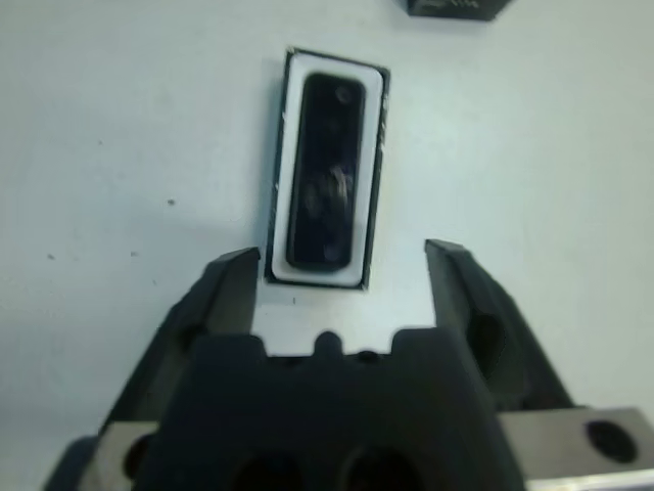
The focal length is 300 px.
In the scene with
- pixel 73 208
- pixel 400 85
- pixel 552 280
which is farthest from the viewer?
pixel 552 280

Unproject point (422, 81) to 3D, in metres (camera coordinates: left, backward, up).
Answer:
(-0.049, -0.174, 0.104)

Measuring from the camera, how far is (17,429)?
0.433 feet

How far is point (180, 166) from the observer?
0.146m

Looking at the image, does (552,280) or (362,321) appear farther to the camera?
(552,280)

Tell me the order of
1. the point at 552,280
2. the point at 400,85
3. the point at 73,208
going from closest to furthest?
1. the point at 73,208
2. the point at 400,85
3. the point at 552,280

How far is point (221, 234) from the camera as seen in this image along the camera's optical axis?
0.152 m

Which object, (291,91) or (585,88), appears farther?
(585,88)

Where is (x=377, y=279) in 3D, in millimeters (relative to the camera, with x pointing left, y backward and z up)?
(-23, -171, -10)

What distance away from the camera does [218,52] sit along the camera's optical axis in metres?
0.149

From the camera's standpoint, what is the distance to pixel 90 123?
0.136m

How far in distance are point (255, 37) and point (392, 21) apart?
77 millimetres

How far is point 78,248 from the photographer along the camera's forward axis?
137 millimetres

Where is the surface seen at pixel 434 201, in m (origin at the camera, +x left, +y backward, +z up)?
(-0.057, -0.178, 0.036)

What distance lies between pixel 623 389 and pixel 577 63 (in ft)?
0.766

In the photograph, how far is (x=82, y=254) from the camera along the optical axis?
0.451 ft

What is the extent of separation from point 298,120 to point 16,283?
14.7 centimetres

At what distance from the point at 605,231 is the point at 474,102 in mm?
131

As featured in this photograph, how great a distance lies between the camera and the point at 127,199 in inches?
5.56

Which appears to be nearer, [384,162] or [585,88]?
[384,162]

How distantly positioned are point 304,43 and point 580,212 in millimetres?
204

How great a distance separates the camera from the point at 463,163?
0.181 meters

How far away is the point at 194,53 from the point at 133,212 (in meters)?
0.082
